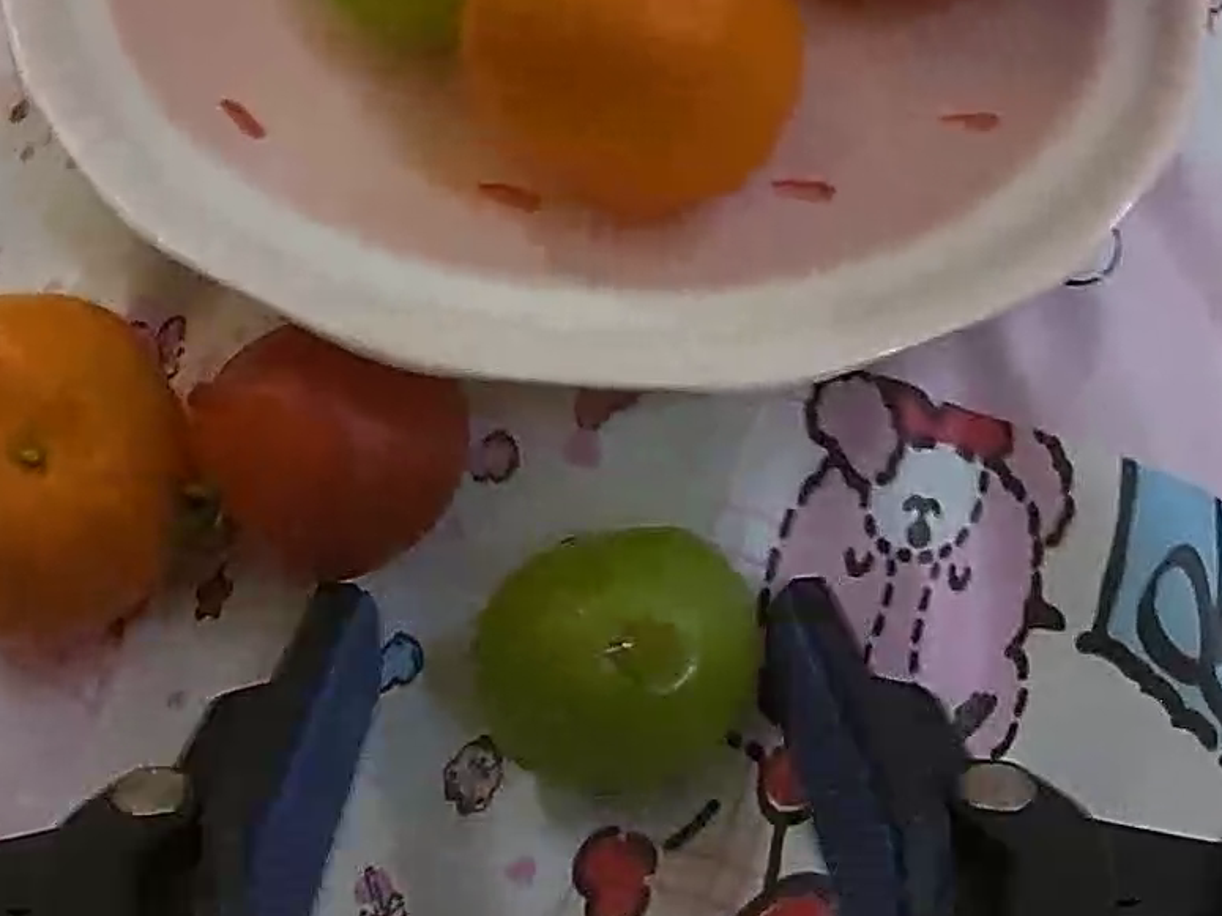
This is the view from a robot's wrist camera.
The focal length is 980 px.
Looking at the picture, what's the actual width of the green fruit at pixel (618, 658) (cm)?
3.3 cm
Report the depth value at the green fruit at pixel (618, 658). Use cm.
10.0 cm
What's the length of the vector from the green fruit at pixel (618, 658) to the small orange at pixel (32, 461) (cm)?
6.9 cm
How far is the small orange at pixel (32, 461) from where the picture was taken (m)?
0.098 m
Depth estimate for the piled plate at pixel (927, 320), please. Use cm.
10.6 cm
